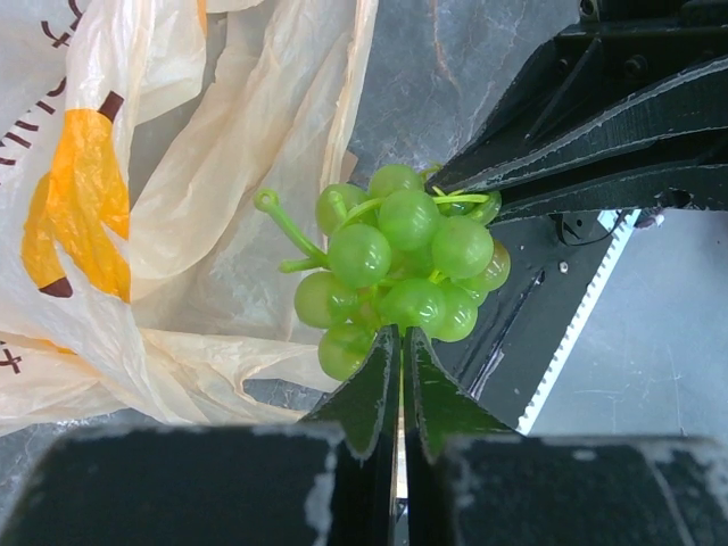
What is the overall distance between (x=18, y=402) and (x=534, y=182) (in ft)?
0.662

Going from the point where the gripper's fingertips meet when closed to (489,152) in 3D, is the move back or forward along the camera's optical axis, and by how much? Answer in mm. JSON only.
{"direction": "forward", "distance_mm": 20}

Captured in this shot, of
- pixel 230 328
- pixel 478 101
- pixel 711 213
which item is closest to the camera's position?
pixel 230 328

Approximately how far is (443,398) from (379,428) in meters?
0.018

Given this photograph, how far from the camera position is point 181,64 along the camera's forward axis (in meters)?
0.177

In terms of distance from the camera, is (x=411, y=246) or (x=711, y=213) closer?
(x=411, y=246)

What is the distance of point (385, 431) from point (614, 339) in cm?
41.5

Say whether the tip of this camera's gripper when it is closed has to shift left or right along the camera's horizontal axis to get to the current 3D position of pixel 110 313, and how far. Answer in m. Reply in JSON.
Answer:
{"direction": "left", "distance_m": 0.089}

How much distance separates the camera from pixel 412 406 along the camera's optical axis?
87mm

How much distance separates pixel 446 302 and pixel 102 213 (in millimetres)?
102

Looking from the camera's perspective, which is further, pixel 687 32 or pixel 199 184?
pixel 199 184

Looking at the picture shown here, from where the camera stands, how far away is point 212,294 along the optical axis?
0.257 metres

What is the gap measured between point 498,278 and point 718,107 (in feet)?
0.254

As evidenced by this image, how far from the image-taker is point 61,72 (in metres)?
0.171

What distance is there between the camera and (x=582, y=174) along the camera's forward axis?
0.510 ft

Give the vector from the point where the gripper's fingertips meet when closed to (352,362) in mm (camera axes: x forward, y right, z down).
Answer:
(3, -15, 8)

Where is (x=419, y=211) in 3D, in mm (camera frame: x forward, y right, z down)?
(141, 16, -18)

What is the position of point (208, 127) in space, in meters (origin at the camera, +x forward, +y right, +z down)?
(0.256, -0.078, -0.073)

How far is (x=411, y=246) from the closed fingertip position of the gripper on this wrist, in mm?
27

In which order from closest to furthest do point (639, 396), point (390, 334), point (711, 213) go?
point (390, 334), point (639, 396), point (711, 213)

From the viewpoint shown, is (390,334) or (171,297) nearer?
(390,334)

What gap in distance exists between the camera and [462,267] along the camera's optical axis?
13.9cm

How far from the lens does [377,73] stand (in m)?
0.344

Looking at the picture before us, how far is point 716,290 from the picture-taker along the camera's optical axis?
0.484m

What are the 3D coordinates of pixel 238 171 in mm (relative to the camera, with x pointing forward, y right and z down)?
(244, -60, -49)

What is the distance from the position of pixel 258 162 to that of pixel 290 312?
0.079m

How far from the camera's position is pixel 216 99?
0.263 metres
